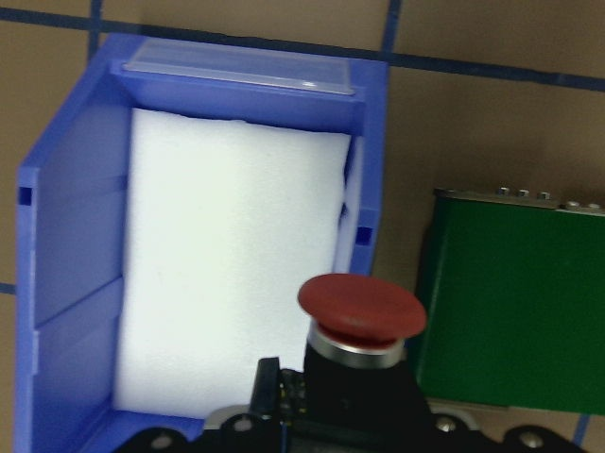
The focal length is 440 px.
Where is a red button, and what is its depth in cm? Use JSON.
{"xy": [362, 307], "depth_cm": 13.4}
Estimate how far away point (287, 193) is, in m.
0.355
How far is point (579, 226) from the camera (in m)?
0.302
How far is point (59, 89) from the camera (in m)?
0.367
